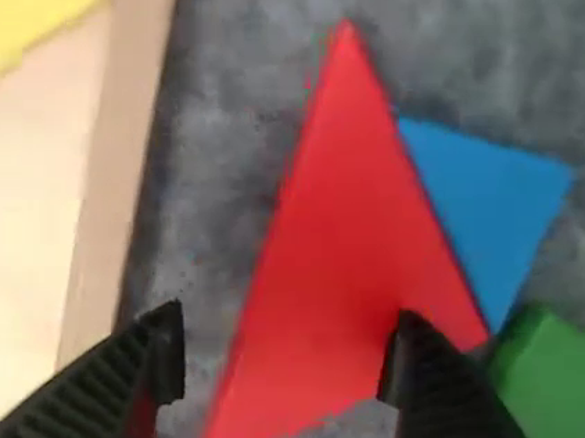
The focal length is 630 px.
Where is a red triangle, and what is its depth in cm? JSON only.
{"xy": [355, 252], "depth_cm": 11.2}
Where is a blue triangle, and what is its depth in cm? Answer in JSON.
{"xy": [496, 197], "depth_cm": 11.2}
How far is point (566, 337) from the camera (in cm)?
11.9
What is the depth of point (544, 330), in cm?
11.9
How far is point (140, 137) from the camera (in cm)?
10.8
